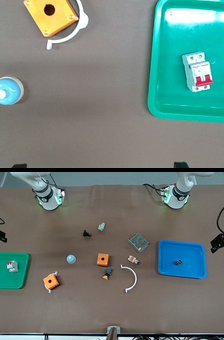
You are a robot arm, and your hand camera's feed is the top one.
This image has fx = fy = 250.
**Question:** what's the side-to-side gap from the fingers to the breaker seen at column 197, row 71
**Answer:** 16.8 cm right.

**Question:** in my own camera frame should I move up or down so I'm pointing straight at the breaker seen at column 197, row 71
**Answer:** Up.

